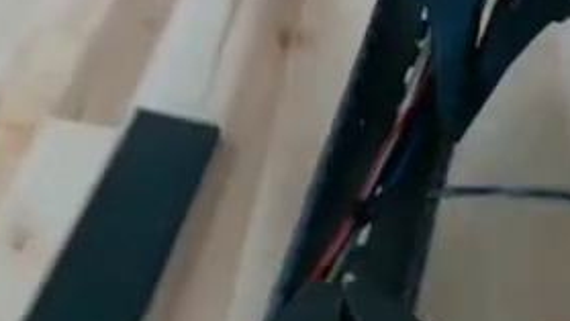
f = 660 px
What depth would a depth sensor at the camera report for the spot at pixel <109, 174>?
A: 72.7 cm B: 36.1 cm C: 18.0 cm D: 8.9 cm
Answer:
B
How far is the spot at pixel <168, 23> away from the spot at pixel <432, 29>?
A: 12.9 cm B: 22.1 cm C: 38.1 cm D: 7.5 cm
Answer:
B
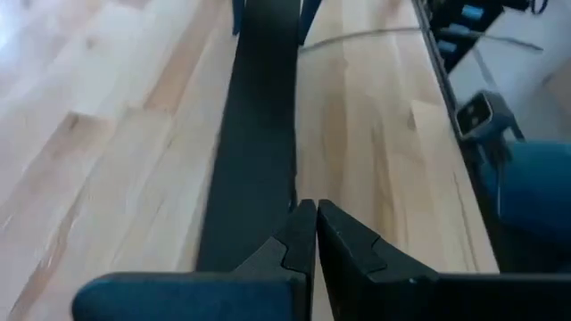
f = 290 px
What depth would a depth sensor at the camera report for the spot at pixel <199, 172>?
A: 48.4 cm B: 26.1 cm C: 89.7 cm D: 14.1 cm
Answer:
B
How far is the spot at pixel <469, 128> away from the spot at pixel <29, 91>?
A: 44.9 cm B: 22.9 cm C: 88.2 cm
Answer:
A
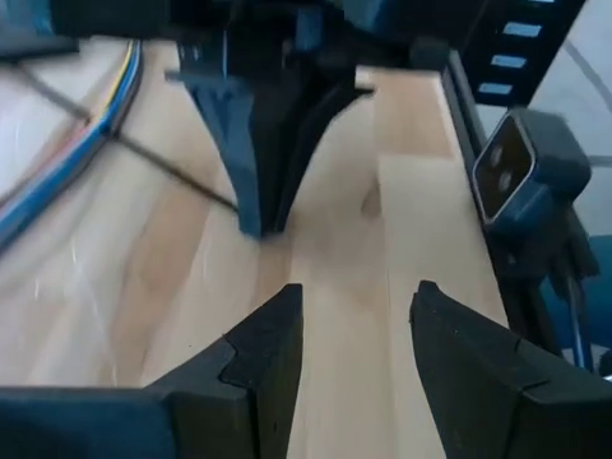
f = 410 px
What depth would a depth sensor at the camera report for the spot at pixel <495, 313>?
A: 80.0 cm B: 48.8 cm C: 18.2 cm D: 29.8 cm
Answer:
C
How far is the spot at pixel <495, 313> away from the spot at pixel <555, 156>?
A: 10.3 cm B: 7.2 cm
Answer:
B
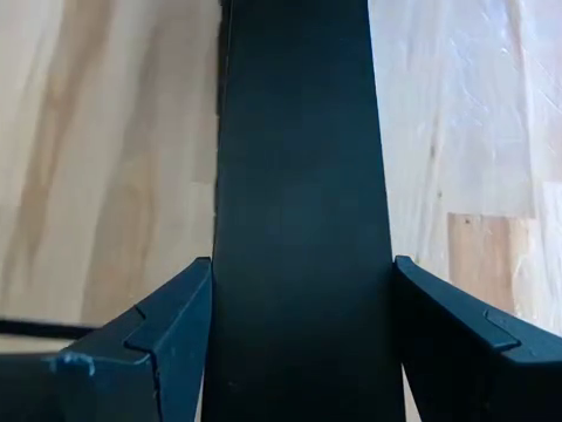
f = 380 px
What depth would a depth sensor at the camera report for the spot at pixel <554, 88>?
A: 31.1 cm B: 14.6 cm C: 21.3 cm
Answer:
C
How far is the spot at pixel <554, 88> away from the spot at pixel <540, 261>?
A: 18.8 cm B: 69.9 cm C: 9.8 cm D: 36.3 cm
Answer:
C
